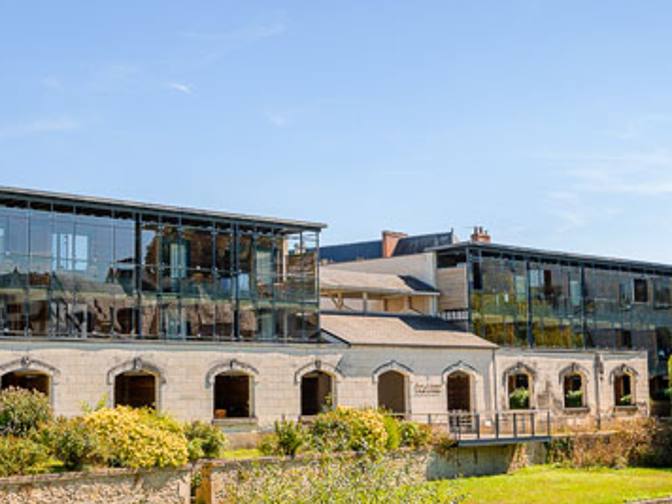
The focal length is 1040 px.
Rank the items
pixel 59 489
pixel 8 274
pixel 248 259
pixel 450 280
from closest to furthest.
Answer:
pixel 59 489
pixel 8 274
pixel 248 259
pixel 450 280

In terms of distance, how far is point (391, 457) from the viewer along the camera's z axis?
25689 millimetres

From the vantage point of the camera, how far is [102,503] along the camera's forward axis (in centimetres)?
1893

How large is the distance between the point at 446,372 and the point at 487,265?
6584 millimetres

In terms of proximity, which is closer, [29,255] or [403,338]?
[29,255]

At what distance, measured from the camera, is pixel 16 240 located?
94.1ft

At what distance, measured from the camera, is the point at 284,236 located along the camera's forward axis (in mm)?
35217

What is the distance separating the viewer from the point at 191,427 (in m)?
23.1

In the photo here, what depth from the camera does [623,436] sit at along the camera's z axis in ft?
109

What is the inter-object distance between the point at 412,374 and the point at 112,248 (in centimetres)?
1192

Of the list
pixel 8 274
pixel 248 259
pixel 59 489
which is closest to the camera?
pixel 59 489

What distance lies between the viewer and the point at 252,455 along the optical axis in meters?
24.6

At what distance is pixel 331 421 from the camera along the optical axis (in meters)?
25.7

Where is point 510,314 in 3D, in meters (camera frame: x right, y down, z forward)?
(7.03, 2.57, 42.67)

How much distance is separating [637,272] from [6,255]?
30.7m

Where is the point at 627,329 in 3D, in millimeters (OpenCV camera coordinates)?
(12992, 3513, 47435)

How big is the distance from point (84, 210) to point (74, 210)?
0.31 meters

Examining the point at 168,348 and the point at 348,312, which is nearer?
the point at 168,348

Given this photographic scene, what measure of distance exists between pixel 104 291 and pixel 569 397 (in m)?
21.7

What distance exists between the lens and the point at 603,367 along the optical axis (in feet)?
148

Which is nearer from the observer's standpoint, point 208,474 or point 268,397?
point 208,474

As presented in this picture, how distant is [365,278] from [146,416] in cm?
2105

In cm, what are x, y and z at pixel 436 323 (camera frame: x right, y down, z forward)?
(395, 287, 4136)
